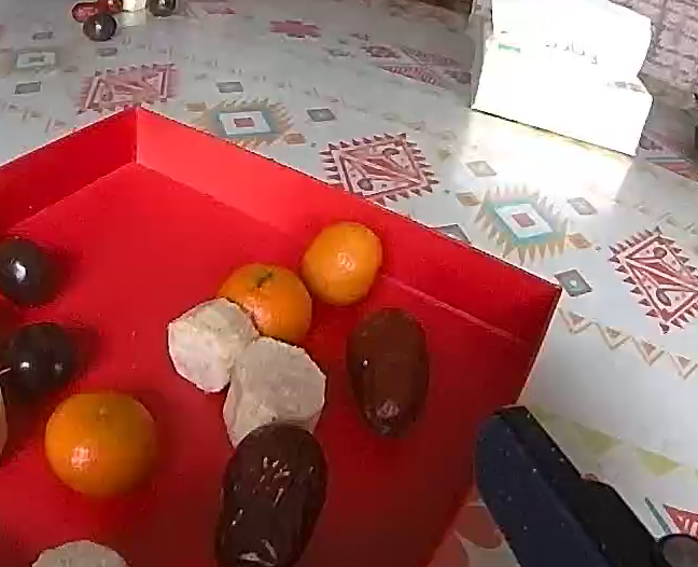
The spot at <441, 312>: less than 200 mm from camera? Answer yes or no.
no

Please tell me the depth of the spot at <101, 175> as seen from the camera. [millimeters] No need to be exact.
approximately 322 mm

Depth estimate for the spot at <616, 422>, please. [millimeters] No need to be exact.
approximately 264 mm

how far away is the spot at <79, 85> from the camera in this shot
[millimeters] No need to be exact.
approximately 415 mm

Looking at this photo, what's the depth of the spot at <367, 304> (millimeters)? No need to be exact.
approximately 288 mm

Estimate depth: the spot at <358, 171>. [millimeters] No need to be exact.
approximately 385 mm

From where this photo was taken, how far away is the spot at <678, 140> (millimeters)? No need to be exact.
approximately 543 mm

